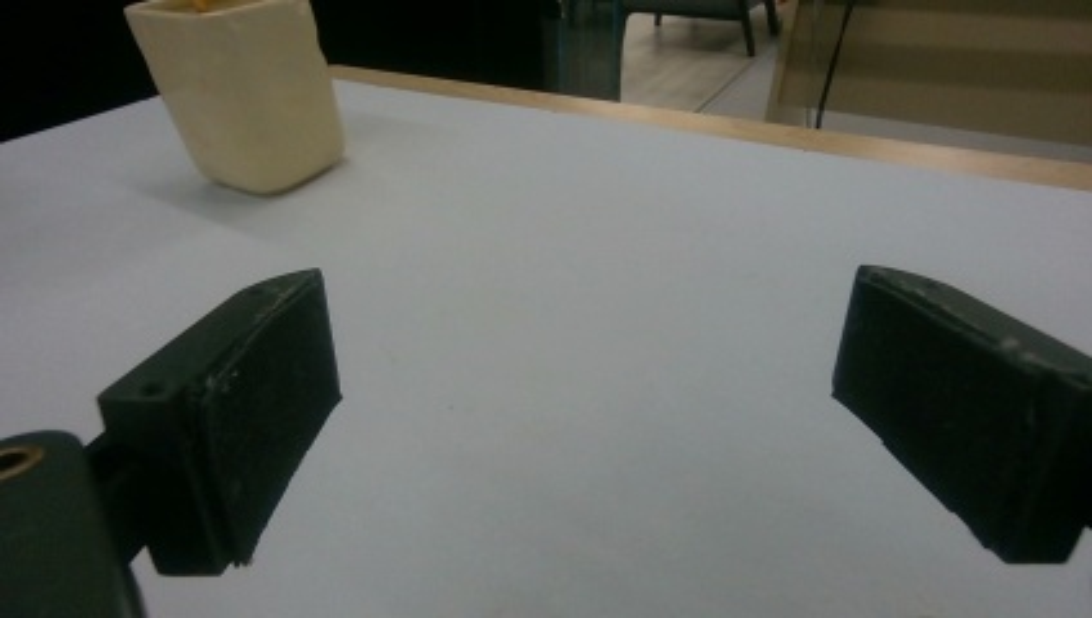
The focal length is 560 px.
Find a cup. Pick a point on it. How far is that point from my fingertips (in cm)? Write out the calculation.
Where the fingertips would meet: at (589, 341), depth ≈ 11.2 cm
Cup: at (233, 55), depth ≈ 31.3 cm
Ahead = object depth - fingertip depth = 31.3 - 11.2 = 20.1 cm
Right of the fingertips ≈ -18.4 cm
Down from the fingertips ≈ -14.9 cm
Total distance = sqrt(ahead^2 + right^2 + down^2) = sqrt(20.1^2 + (-18.4)^2 + (-14.9)^2) = 31.1 cm
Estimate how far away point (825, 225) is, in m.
0.31
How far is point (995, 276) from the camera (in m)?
0.26
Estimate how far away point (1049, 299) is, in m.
0.25
